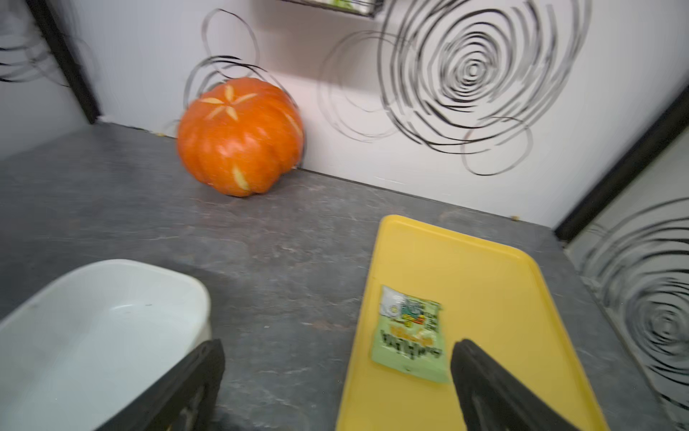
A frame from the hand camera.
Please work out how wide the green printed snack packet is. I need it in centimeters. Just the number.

8.5

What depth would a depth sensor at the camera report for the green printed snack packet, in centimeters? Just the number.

30.7

